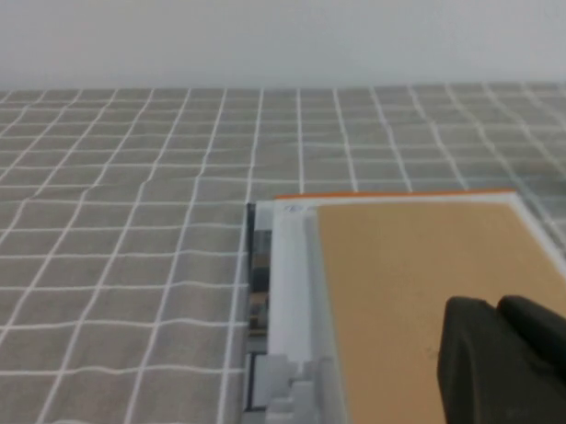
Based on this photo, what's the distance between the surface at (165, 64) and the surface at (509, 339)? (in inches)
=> 28.1
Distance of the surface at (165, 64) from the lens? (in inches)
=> 29.4
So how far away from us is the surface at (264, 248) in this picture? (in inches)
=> 16.1
